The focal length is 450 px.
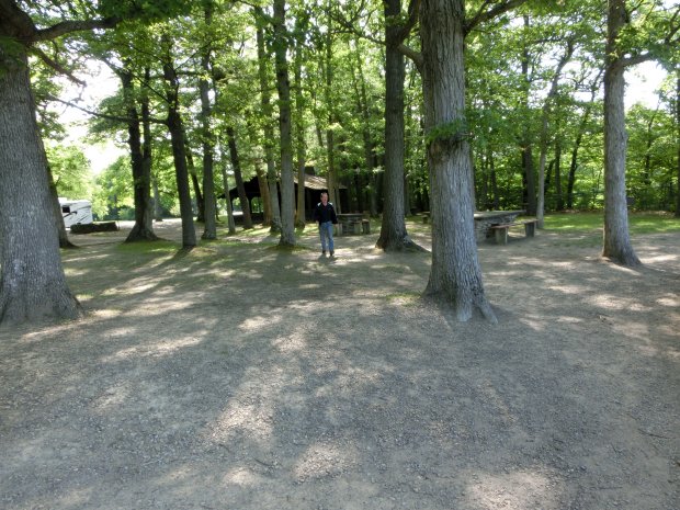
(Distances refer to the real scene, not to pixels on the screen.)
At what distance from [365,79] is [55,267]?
23896 millimetres

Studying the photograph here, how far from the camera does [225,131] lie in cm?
1575

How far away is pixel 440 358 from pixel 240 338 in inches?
89.2

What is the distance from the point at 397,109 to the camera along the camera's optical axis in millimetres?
11867

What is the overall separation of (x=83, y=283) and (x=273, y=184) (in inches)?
363

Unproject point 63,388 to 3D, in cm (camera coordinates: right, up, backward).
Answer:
(-242, -117, -394)

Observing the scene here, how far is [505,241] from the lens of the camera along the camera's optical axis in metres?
14.1

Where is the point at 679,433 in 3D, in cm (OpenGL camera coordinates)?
(255, -134, -339)

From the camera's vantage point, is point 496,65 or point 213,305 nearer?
point 213,305

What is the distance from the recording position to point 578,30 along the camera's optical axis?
1359 centimetres

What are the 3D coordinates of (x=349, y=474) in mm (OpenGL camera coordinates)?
(60, -1423, -2926)

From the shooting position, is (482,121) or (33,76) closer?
(482,121)

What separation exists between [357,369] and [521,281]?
504 cm

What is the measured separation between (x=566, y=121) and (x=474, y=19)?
53.7ft

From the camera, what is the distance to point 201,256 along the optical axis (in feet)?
42.9

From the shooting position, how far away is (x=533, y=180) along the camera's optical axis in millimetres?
25203

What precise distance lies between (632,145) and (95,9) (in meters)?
30.5

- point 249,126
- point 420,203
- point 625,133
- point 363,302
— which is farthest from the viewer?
point 420,203

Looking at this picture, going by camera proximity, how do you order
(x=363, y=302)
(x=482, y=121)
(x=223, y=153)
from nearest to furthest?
(x=482, y=121)
(x=363, y=302)
(x=223, y=153)

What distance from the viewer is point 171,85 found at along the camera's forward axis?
12.8 metres

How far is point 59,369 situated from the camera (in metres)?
4.34

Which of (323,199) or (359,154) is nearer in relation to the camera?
(323,199)

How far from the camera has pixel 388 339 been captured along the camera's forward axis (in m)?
5.23
